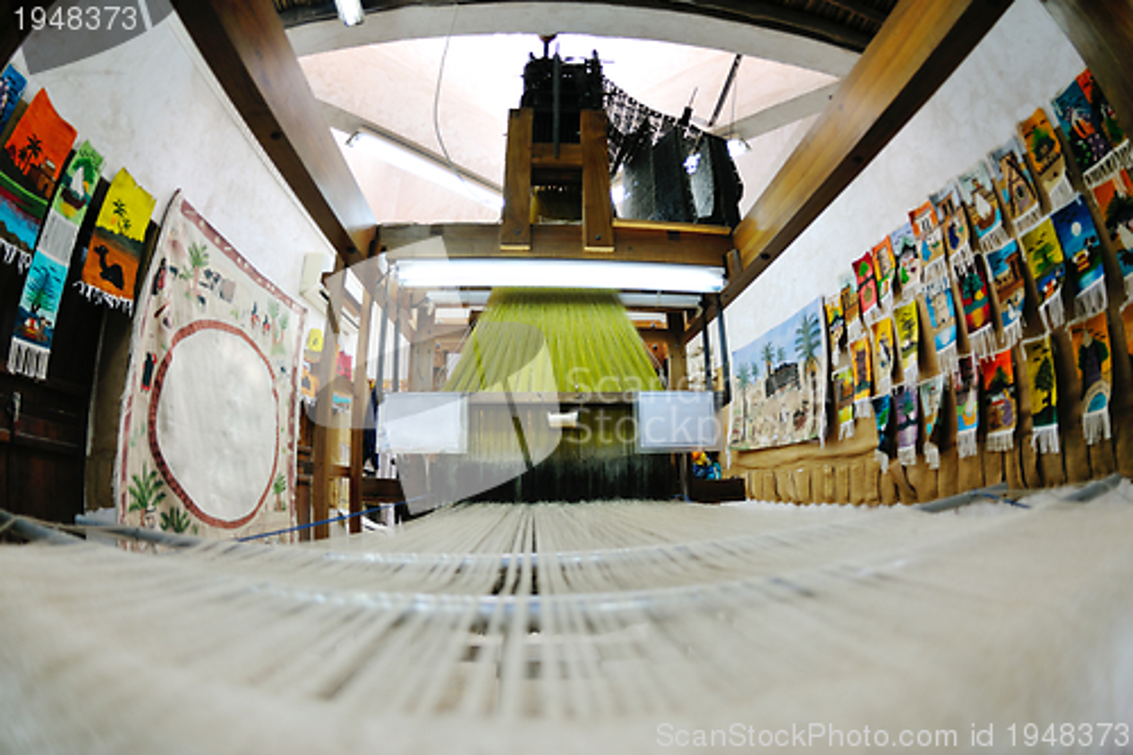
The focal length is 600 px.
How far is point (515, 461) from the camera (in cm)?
251.3
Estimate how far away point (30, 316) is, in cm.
222.1
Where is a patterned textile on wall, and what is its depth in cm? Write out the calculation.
Position in the image: (211, 391)
Opposite edges: (180, 196), (211, 536)
Size in the image = √((211 − 180)² + (536 − 196)²) = 341 px
Actual size ≈ 180.8 cm
Distance = focal length × actual size / size in the image = 600 × 180.8 / 341 = 318.1 cm
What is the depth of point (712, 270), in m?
2.208
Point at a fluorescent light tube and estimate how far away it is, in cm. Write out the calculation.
Position in the image: (556, 275)
Opposite edges: (397, 270), (721, 277)
Size in the image = √((721 − 397)² + (277 − 270)²) = 324 px
Actual size ≈ 118.9 cm
Distance = focal length × actual size / size in the image = 600 × 118.9 / 324 = 220.2 cm
